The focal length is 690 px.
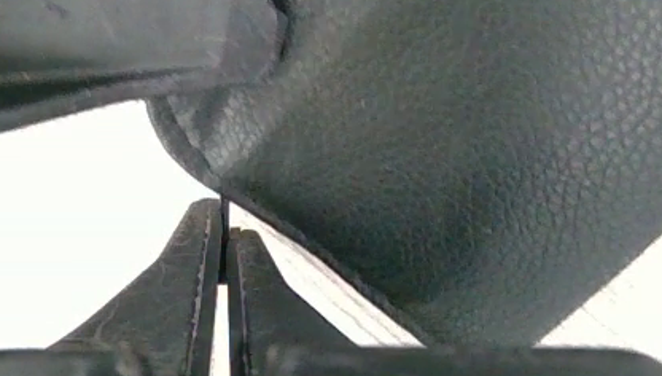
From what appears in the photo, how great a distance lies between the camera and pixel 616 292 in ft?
0.475

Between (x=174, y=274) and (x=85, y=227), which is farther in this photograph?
(x=85, y=227)

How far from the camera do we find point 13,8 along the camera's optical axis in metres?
0.081

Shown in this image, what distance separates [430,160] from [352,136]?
0.015 metres

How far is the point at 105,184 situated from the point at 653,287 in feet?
0.403

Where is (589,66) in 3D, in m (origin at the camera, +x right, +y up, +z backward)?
(0.041, 0.020, -0.117)

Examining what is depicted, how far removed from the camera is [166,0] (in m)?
0.095

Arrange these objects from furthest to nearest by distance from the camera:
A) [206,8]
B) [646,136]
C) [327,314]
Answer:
[327,314] > [646,136] > [206,8]

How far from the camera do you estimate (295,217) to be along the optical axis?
0.446 ft

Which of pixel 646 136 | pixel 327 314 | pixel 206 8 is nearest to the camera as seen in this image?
pixel 206 8

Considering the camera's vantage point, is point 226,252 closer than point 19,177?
Yes

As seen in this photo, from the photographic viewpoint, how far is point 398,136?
0.413 feet

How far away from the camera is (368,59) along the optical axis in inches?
4.80

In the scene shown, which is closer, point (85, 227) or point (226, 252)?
point (226, 252)

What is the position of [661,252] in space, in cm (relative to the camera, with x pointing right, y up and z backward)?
(6.2, -1.2, -14.0)

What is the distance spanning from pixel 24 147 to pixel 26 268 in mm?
36

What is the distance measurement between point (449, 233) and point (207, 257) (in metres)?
0.045

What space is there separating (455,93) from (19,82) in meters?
0.072

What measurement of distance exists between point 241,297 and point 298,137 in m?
0.039

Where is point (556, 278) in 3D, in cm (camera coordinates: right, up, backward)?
(4.1, -1.6, -13.3)

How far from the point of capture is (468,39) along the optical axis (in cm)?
11.8

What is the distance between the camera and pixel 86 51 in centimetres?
9.0

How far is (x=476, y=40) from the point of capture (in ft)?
0.388
